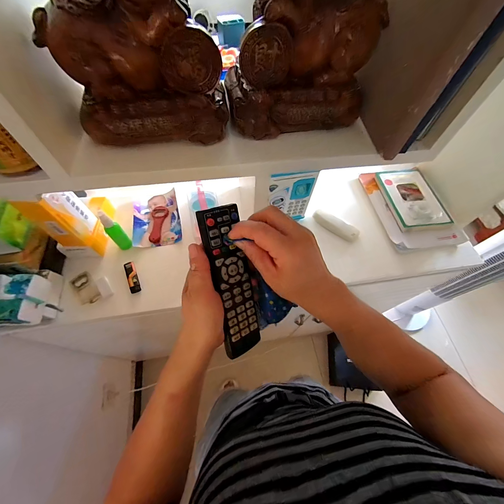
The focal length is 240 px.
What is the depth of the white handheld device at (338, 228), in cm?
65.3
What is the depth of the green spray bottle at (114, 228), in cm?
56.0
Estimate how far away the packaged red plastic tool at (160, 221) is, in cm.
65.3
